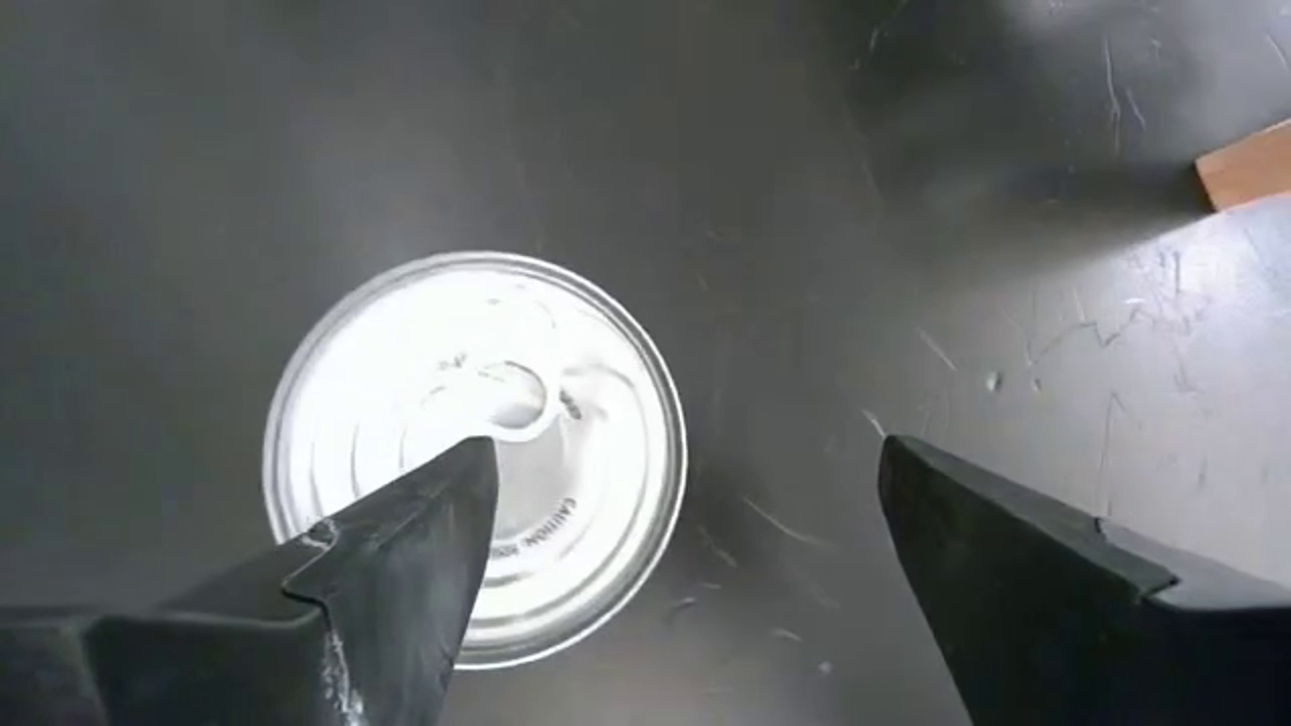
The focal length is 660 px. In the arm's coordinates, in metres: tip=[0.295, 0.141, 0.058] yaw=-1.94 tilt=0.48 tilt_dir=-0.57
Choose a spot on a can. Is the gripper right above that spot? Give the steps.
Can: at (477, 345)
Going straight down, the gripper lands at: (668, 464)
Gap right in the picture ≈ -0.043 m
Gap up in the picture ≈ 0.026 m
Picture right, in the arm's axes = (cos(yaw), sin(yaw)) = (cos(-1.94), sin(-1.94)) = (-0.361, -0.933)
Picture up, in the arm's axes = (-sin(yaw), cos(yaw)) = (0.933, -0.361)
Move = gap right * picture right + gap up * picture up = -0.043 * (-0.361, -0.933) + 0.026 * (0.933, -0.361) = (0.040, 0.031) m
Goal = tip + move = (0.295, 0.141) + (0.040, 0.031) = (0.335, 0.172) m
Distance to move = sqrt(0.040^2 + 0.031^2) = 0.051 m
Lined up (within 0.02 m)? 0.051 >= 0.02, so no
